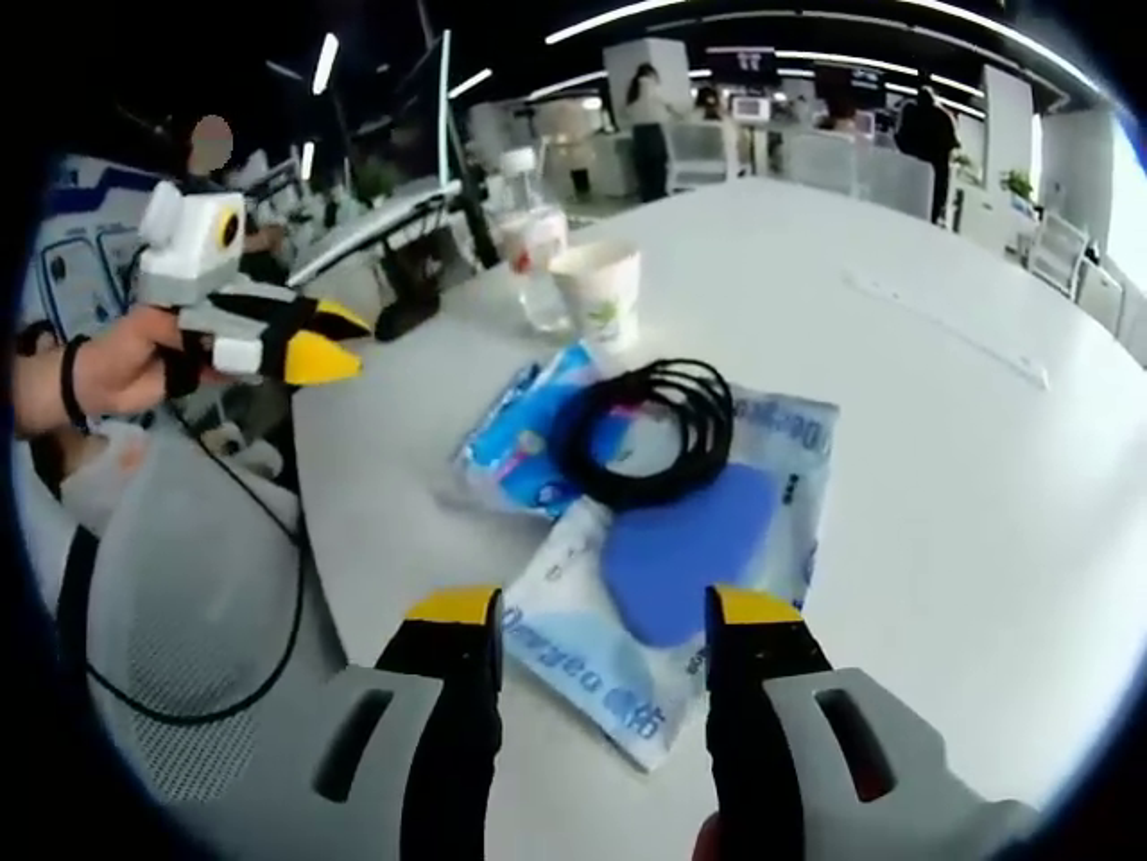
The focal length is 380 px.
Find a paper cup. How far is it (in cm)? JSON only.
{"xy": [599, 273], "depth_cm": 26.3}
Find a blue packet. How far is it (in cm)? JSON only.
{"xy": [504, 461], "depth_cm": 21.1}
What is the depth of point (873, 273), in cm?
36.6
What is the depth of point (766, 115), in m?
2.176
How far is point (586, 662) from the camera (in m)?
0.141
